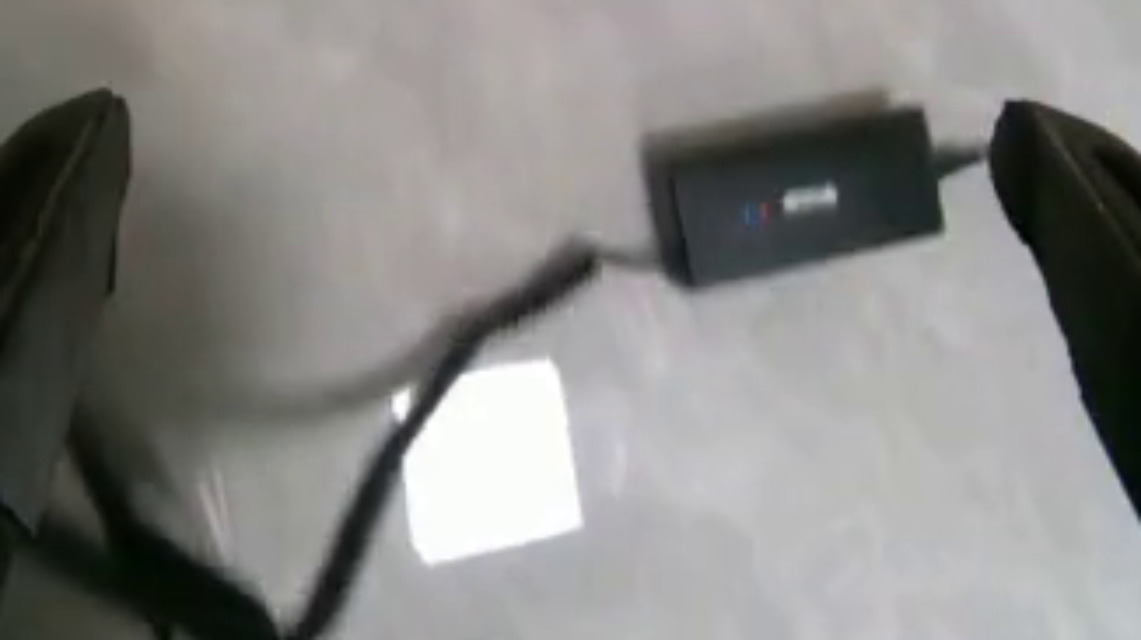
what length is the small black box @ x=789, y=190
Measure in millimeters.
My estimate is 208 millimeters.
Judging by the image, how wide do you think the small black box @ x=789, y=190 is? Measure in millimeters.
About 113 millimeters, judging by the image.
